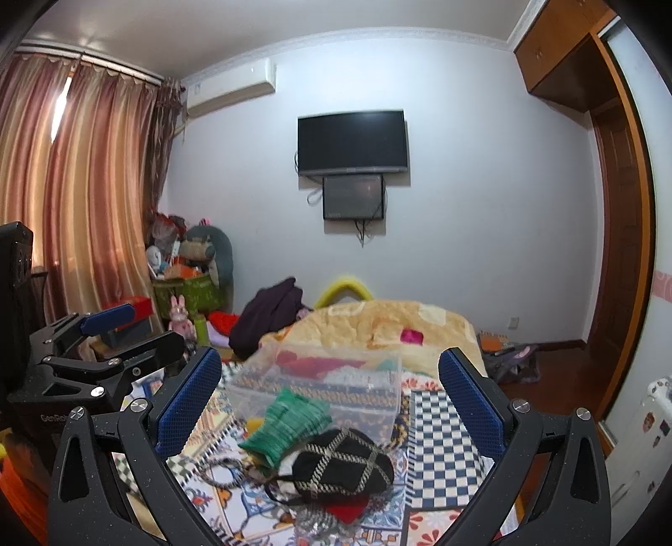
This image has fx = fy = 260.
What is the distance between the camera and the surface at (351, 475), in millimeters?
Maybe 210 mm.
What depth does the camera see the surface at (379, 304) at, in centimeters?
Roughly 102.4 cm.
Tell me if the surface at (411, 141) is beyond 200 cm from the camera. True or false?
false
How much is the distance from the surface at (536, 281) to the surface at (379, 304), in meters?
I get 1.405 m.
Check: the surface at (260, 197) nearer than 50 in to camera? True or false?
false
